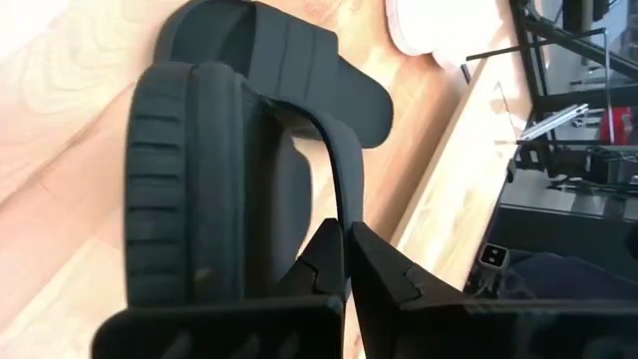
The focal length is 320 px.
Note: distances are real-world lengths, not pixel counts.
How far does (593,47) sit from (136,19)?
850mm

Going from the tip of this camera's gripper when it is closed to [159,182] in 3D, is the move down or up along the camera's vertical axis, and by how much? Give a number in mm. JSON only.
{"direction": "up", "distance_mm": 19}

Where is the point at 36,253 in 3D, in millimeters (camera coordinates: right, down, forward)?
(-170, 42, 190)

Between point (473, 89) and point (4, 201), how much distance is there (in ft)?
1.694

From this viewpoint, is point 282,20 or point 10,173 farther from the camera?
point 282,20

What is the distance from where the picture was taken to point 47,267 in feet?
0.635

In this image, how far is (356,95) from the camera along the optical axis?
328 mm

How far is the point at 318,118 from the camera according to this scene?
0.371 feet

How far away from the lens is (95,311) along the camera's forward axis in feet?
0.696

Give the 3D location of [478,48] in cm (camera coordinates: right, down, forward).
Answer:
(28.2, -24.2, 57.6)

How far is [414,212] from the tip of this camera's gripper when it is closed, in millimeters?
299

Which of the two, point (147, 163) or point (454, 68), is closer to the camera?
point (147, 163)

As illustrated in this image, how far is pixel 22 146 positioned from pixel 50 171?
18 millimetres

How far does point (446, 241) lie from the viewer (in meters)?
0.450

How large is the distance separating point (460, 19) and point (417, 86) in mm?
117

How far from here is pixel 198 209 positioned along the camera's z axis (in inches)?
3.20

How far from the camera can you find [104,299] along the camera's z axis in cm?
21.5

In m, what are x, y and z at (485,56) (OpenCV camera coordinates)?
(0.261, -0.201, 0.509)

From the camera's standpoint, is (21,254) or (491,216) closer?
(21,254)

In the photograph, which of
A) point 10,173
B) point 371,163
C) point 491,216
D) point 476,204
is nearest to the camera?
point 10,173

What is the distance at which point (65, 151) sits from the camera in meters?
0.195

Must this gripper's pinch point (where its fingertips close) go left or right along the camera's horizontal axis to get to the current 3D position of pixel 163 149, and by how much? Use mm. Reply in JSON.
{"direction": "left", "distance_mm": 49}

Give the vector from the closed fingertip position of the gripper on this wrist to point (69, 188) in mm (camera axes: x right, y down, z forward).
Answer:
(-167, -15, 88)

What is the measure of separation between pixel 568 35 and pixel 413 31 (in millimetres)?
518

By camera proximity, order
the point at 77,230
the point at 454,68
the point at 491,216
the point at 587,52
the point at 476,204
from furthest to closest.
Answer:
the point at 587,52
the point at 491,216
the point at 476,204
the point at 454,68
the point at 77,230

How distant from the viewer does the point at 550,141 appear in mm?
869

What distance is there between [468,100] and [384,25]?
168mm
